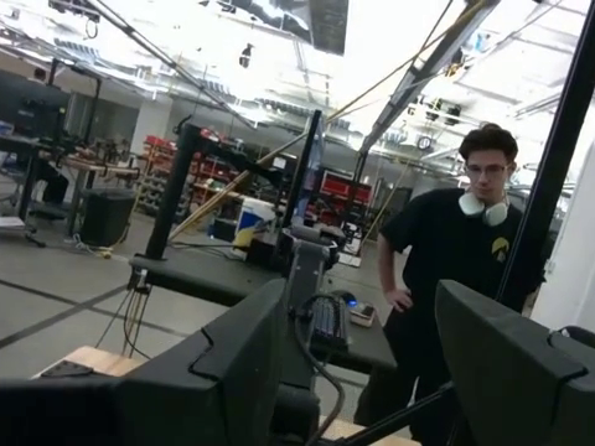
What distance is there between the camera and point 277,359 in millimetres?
91

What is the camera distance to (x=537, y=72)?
3.61 metres

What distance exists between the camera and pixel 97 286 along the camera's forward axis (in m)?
3.35

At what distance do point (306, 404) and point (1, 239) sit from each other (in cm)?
427.1

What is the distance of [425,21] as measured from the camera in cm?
308.3

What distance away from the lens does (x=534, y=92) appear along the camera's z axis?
12.727 ft

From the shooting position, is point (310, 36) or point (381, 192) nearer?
point (310, 36)

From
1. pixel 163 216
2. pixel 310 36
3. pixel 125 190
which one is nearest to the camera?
pixel 163 216

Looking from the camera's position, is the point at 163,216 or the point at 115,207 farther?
the point at 115,207

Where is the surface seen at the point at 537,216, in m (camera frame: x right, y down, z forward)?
(0.382, -0.011, 0.611)

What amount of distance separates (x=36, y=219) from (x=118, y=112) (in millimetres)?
1526

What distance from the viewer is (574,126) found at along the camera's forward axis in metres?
0.59

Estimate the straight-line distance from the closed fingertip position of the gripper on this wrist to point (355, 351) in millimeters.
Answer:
1041

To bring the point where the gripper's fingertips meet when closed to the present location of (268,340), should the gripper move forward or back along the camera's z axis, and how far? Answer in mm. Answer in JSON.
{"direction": "back", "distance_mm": 26}

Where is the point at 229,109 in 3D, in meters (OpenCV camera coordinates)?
(-0.797, -1.354, 4.879)

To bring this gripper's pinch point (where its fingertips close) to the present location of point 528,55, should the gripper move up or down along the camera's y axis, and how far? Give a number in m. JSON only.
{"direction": "up", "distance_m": 1.499}

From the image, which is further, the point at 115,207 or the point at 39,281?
the point at 115,207

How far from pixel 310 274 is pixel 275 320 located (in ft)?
1.34

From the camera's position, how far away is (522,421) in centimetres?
6.4

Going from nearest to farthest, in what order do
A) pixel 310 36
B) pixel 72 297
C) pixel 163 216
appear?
pixel 163 216
pixel 72 297
pixel 310 36

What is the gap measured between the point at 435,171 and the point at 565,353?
5.00 meters

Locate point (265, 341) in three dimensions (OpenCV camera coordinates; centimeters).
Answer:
(-0.6, 2.3, 8.0)

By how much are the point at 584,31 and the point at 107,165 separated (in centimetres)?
477.4

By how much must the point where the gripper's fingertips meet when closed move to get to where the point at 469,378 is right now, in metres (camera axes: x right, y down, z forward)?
(0.018, 0.013, -0.026)

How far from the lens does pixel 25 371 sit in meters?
2.13

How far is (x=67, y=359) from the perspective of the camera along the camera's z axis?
2.636ft

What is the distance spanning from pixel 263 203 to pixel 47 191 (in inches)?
160.16
